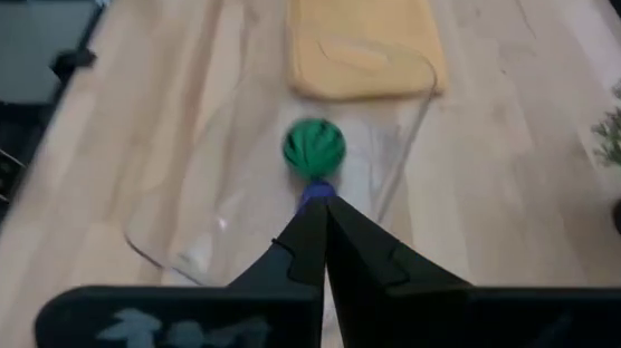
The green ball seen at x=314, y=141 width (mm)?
Approximately 57 millimetres.

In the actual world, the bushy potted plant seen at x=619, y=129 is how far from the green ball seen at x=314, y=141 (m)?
Best guess: 0.225 metres.

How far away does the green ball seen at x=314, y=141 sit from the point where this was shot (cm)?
That's 33.5 centimetres.

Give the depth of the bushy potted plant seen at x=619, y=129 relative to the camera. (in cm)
Its depth is about 25.1 centimetres.

